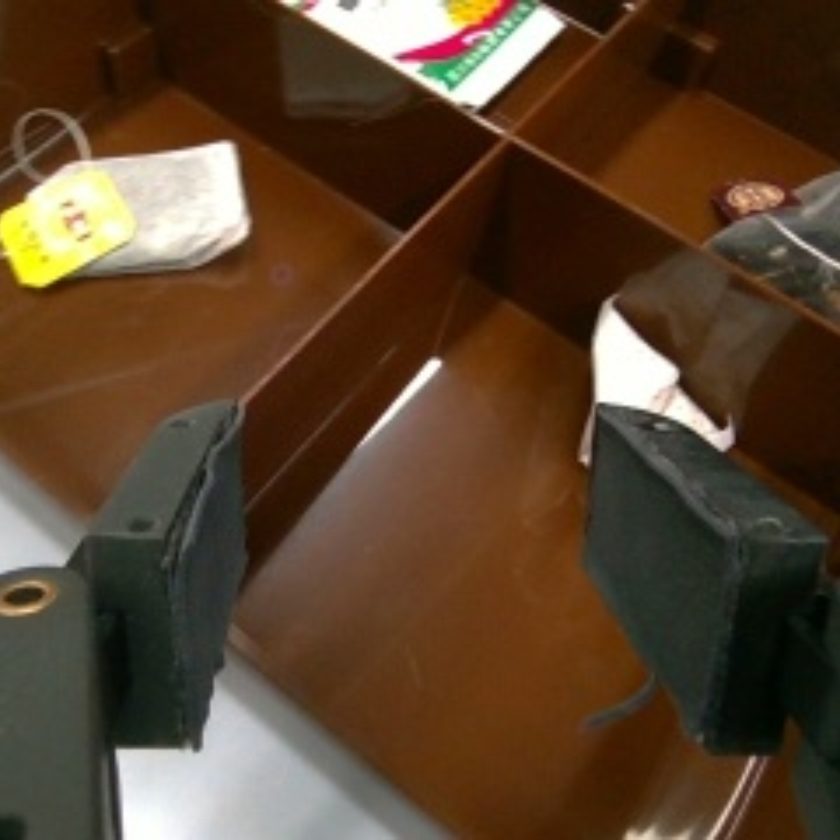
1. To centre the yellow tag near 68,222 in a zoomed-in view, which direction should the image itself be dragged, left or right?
Right
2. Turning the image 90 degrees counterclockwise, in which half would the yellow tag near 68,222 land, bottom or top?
Bottom
